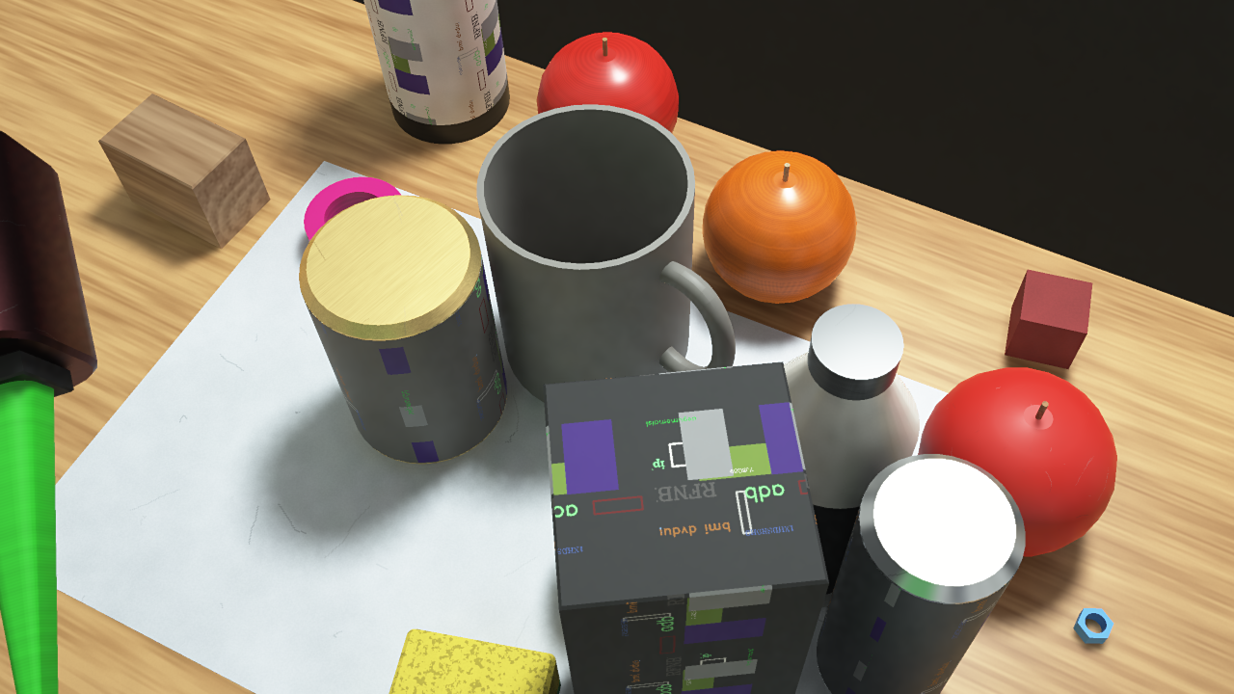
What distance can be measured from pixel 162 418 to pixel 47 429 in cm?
30.0

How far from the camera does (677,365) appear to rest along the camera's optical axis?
542mm

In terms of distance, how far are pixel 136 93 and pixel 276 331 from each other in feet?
0.668

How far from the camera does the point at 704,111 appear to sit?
1.049 meters

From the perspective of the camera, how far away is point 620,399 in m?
0.324

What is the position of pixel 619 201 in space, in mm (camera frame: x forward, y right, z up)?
(567, 1, 69)

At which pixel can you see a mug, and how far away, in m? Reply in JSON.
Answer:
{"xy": [595, 214], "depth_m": 0.578}

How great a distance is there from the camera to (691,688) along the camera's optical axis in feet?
1.153

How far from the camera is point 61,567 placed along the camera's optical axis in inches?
20.79

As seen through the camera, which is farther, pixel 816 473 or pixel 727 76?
pixel 727 76

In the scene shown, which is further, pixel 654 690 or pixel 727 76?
pixel 727 76

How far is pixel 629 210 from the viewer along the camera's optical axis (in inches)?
22.43

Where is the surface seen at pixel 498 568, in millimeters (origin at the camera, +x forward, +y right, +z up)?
(522, -52, -97)

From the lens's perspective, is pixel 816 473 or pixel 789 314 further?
pixel 789 314

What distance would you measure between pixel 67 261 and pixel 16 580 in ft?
0.265

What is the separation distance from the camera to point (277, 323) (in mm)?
599

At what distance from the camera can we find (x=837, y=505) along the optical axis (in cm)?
42.7

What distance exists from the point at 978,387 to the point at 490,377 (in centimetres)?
20.8
